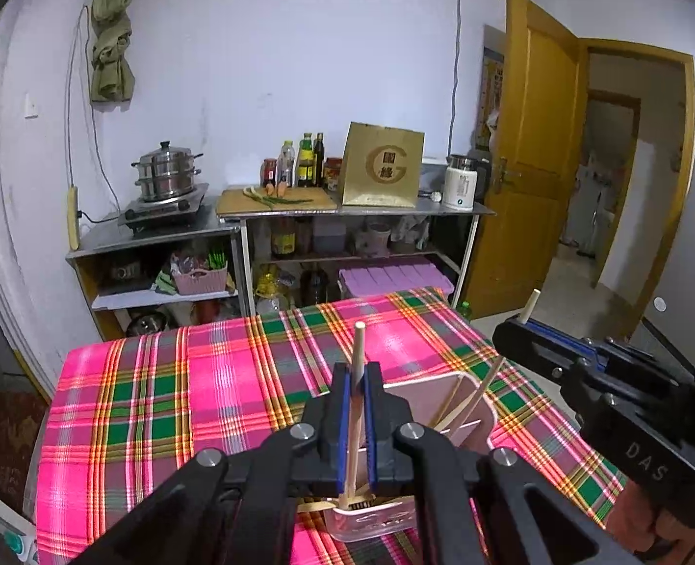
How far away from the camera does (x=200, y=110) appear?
1108 mm

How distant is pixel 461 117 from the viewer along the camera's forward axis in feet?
4.798

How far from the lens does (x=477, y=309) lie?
168.0cm

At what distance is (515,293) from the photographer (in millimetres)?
1785

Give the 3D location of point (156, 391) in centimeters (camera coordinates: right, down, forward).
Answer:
(-28.4, 15.7, 36.0)

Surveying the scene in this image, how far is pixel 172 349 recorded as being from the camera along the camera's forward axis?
1.435ft

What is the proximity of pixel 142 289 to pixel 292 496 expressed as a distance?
130.2cm

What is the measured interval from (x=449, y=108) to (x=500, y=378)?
1.542m

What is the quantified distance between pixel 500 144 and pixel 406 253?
2.470 feet

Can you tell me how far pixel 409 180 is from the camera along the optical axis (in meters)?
1.108

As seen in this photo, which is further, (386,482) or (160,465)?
(160,465)

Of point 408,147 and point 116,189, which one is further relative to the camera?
point 116,189

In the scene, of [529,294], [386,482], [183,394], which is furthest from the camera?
[529,294]

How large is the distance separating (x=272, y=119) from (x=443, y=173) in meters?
0.848

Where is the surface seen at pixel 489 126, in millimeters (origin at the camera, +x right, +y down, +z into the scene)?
(715, -801, 1265)

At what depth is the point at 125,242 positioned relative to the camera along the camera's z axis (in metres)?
0.853

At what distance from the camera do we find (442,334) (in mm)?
527

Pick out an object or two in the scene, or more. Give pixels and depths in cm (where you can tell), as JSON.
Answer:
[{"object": "pink utensil holder", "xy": [477, 427], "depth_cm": 23.1}, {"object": "steamer pot", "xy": [166, 172], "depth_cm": 93.7}, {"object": "paper bag", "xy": [384, 167], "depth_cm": 105.3}, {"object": "yellow door", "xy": [541, 152], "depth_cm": 129.0}, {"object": "upright wooden chopstick", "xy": [358, 349]}, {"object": "kettle", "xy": [462, 182], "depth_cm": 117.0}]
